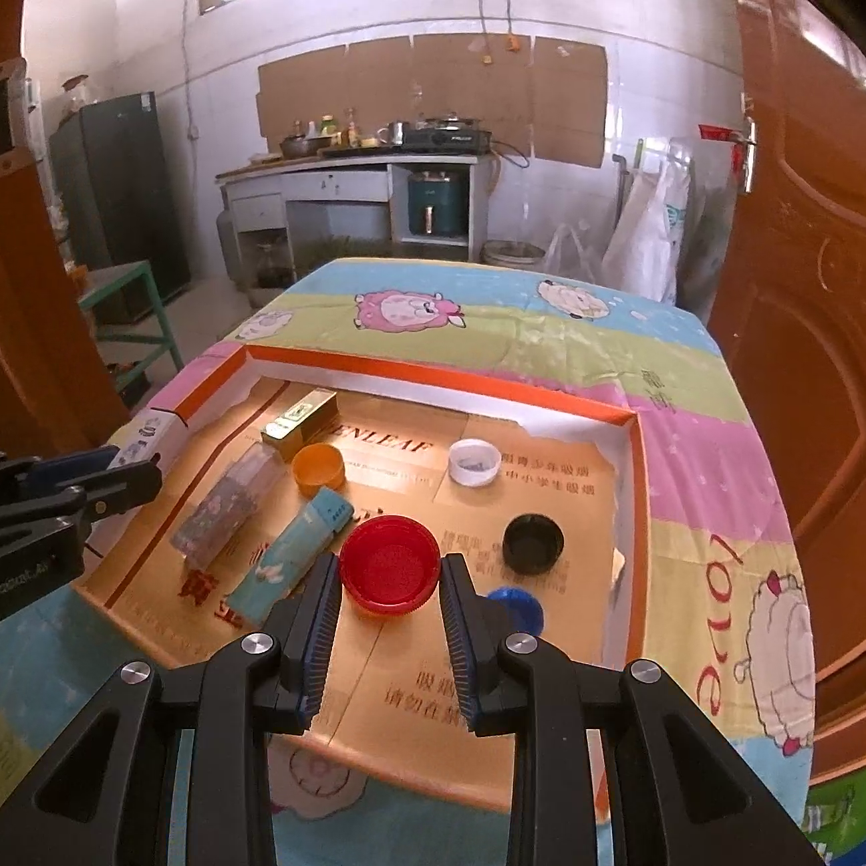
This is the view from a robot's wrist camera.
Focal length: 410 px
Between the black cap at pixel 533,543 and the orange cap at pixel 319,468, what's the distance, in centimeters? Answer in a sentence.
The actual distance between the black cap at pixel 533,543 and the orange cap at pixel 319,468 is close to 12cm.
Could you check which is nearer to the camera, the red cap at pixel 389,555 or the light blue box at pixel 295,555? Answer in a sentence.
Comparing the red cap at pixel 389,555 and the light blue box at pixel 295,555, the smaller distance from the camera belongs to the red cap.
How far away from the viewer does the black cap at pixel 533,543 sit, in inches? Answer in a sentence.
In camera coordinates, the black cap at pixel 533,543 has a depth of 7in.
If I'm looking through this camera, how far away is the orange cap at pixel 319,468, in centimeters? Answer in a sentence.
The camera is separated from the orange cap at pixel 319,468 by 23cm.
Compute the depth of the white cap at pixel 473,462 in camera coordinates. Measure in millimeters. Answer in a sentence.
The distance between the lens and the white cap at pixel 473,462 is 234mm.
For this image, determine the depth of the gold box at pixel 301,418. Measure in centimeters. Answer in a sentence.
From where the picture was taken, the gold box at pixel 301,418 is about 26cm away.
